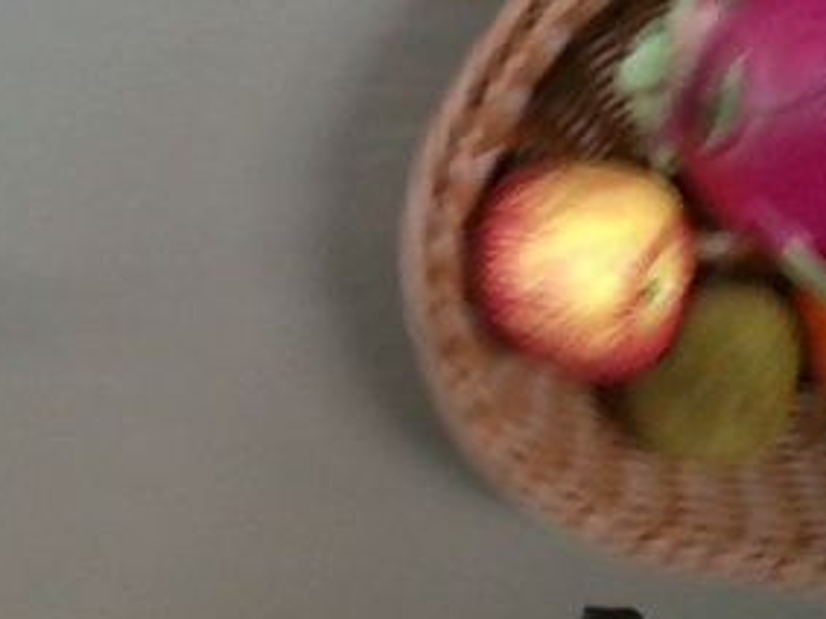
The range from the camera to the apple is 355 millimeters.
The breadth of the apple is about 71 millimeters.
